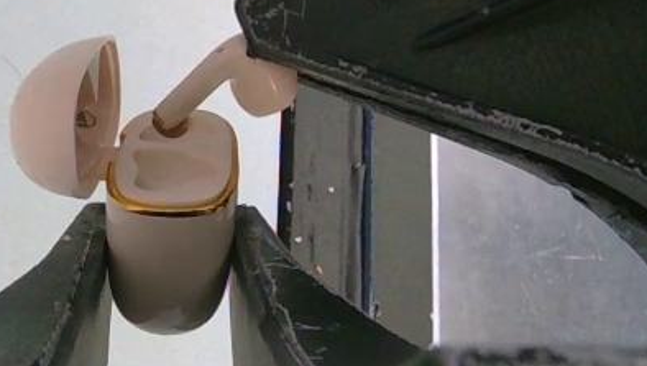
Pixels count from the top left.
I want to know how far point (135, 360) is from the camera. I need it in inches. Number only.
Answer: 11.9
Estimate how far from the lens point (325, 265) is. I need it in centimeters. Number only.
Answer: 39.4
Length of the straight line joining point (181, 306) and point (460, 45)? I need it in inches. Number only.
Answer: 2.7
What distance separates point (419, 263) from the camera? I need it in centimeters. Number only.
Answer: 44.9
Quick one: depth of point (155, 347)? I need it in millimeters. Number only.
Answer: 312
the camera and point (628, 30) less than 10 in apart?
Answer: Yes
